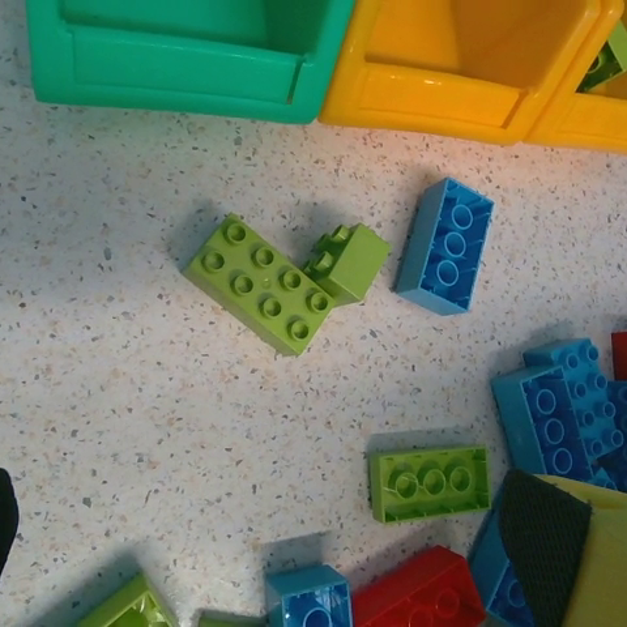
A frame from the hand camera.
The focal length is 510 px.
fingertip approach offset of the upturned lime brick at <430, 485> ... 120 millimetres.
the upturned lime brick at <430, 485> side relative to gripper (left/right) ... Right.
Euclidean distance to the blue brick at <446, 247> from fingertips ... 199 millimetres.
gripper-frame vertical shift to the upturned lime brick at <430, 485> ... 119 millimetres down.
